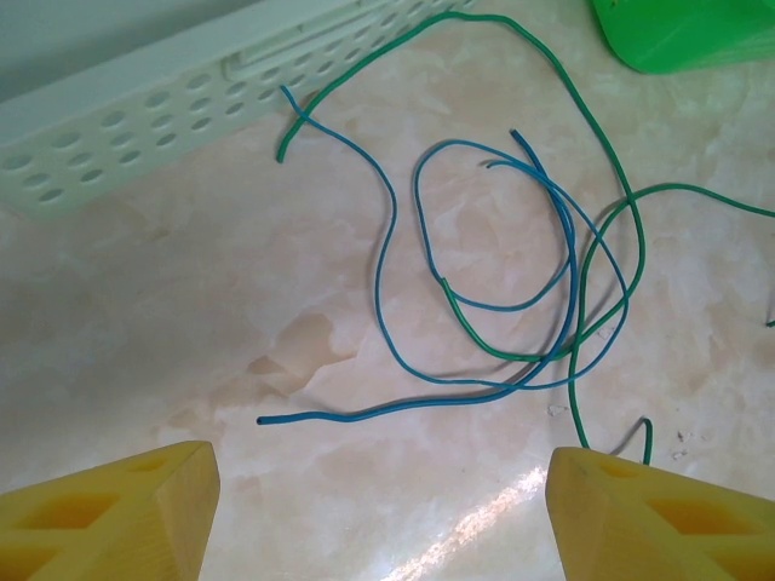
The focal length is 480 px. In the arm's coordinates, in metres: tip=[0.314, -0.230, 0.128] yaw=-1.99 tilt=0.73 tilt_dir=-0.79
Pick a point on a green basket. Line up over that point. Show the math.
Green basket: at (655, 35)
Spot straight below the gripper: (298, 432)
Error right in the image ≈ 0.177 m
Error up in the image ≈ 0.206 m
Image right, in the arm's axes = (cos(yaw), sin(yaw)) = (cos(-1.99), sin(-1.99)) = (-0.407, -0.913)
Image up, in the arm's axes = (-sin(yaw), cos(yaw)) = (0.913, -0.407)
Move = error right * image right + error up * image up = 0.177 * (-0.407, -0.913) + 0.206 * (0.913, -0.407) = (0.116, -0.245) m
Target = tip + move = (0.314, -0.230) + (0.116, -0.245) = (0.430, -0.475) m
Distance to move = sqrt(0.116^2 + (-0.245)^2) = 0.271 m
Lined up before moving (within 0.02 m)? 0.271 >= 0.02, so no
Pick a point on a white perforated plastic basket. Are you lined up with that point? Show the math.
White perforated plastic basket: at (114, 87)
Spot straight below the gripper: (298, 432)
Error right in the image ≈ -0.063 m
Error up in the image ≈ 0.090 m
Image right, in the arm's axes = (cos(yaw), sin(yaw)) = (cos(-1.99), sin(-1.99)) = (-0.407, -0.913)
Image up, in the arm's axes = (-sin(yaw), cos(yaw)) = (0.913, -0.407)
Move = error right * image right + error up * image up = -0.063 * (-0.407, -0.913) + 0.090 * (0.913, -0.407) = (0.108, 0.021) m
Target = tip + move = (0.314, -0.230) + (0.108, 0.021) = (0.422, -0.209) m
Distance to move = sqrt(0.108^2 + 0.021^2) = 0.110 m
Lined up (within 0.02 m)? 0.110 >= 0.02, so no
